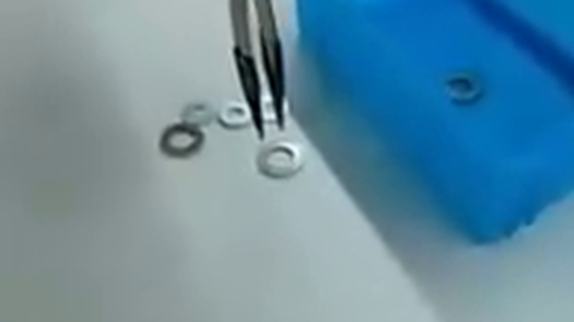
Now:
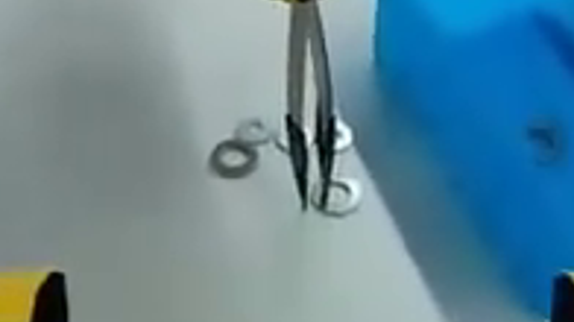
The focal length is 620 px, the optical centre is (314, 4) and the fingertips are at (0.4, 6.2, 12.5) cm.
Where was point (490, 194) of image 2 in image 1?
[422, 142]
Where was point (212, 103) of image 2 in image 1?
[151, 100]
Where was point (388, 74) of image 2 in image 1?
[313, 45]
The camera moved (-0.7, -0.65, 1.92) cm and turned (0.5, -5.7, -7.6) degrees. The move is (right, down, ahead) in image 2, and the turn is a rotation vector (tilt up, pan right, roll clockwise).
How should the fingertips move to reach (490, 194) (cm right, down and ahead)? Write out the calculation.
Match in image 1: (422, 142)
Lens distortion: too large to triangulate
Depth ≈ 19.9 cm
Right of the camera ≈ 6.0 cm
Down from the camera ≈ 6.5 cm
Offset = (right, down, depth) - fingertips = (6.0, 6.5, 19.9) - (0.4, 6.2, 12.5) = (5.6, 0.3, 7.4) cm
Between the fingers? no
